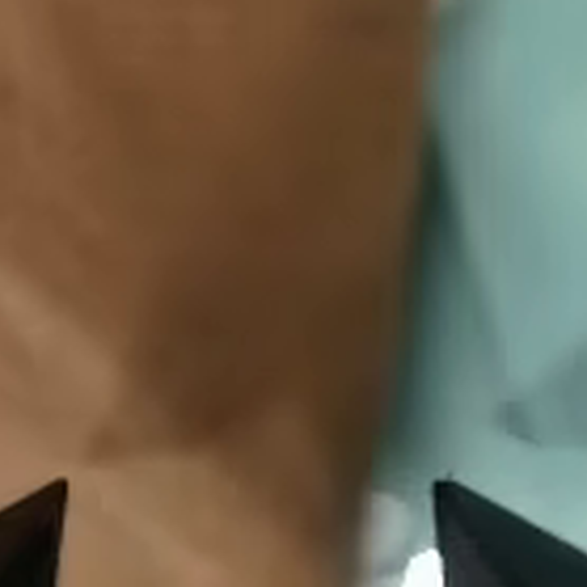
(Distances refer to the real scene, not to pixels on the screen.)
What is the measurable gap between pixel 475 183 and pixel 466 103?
0.013 meters

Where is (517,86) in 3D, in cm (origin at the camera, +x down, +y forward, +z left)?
(-3.1, 14.8, -3.3)

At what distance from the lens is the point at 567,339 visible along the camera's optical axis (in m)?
0.160

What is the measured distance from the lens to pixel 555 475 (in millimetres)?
172

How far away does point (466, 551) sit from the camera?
0.574 feet

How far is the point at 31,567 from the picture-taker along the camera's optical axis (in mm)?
167

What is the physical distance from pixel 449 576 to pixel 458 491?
1.7cm

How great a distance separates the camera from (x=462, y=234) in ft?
0.536

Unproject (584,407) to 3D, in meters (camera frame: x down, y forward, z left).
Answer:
(0.019, 0.163, -0.048)

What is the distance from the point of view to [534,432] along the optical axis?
0.171 meters

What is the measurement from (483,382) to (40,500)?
84mm

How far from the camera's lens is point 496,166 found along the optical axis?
0.509 feet

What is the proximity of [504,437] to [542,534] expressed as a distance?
0.72 inches

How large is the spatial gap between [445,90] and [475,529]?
76 millimetres

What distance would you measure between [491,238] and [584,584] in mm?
55

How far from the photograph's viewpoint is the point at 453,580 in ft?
0.604

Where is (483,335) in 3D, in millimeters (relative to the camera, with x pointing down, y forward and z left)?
(7, 169, -33)

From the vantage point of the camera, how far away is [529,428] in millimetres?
171
